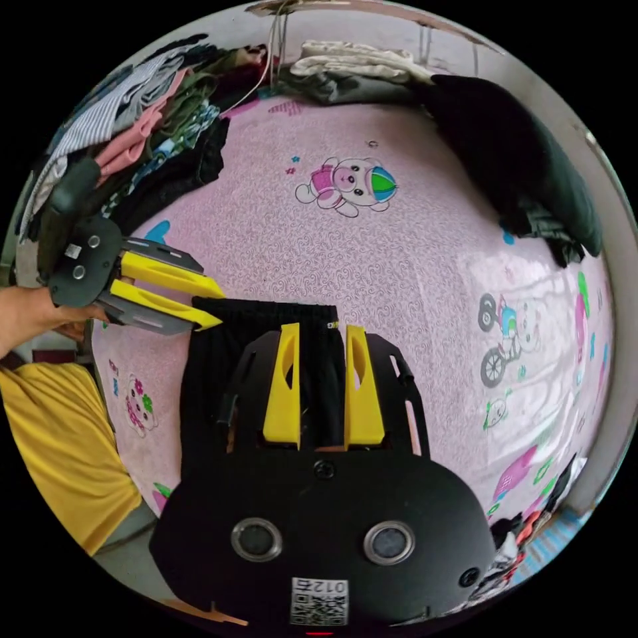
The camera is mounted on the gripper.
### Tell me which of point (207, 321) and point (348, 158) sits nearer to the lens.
point (207, 321)

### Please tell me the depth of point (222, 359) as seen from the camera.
18.6 cm

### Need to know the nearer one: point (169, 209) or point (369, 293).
point (369, 293)

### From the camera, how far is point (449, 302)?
17.7 cm

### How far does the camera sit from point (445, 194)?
18.1 cm

